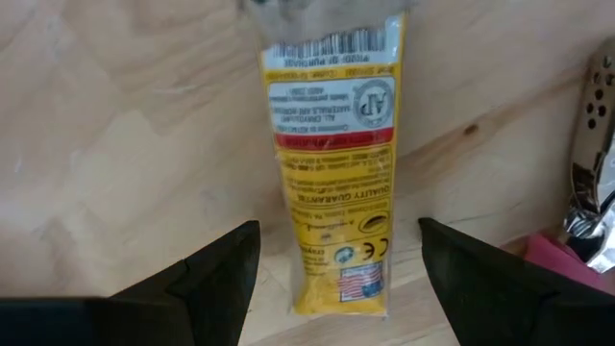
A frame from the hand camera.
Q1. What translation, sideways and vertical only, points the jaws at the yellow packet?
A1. Adjust 0.5 cm left and 2.9 cm up.

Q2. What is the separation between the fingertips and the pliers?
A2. roughly 8.1 cm

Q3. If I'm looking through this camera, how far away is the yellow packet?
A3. 8.8 cm.

